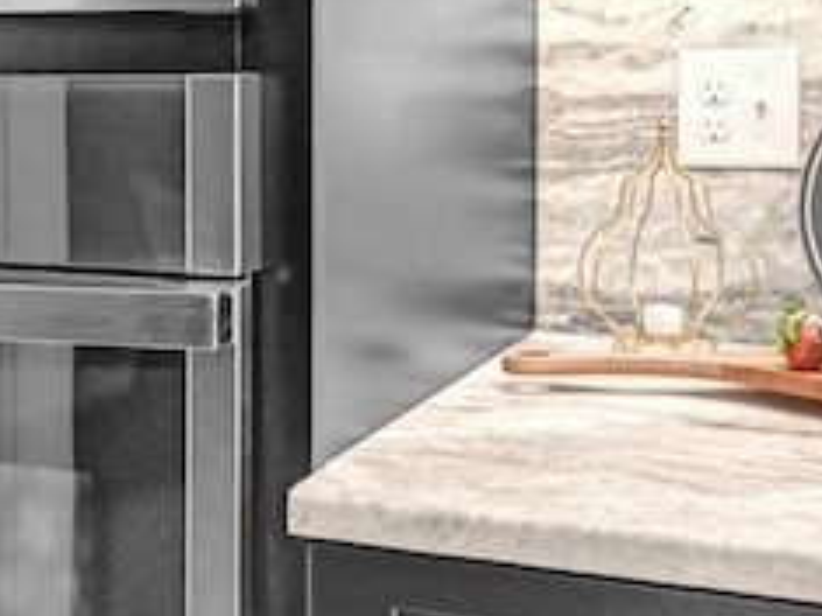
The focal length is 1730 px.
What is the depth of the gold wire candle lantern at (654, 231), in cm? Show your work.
Opposite edges: (657, 128), (751, 304)
Physical size ≈ 20.0 cm
Size in pixels = √((751 − 657)² + (304 − 128)²) = 200 px
Distance from the camera = focal length × physical size / size in pixels = 1730 × 20.0 / 200 = 173.0 cm
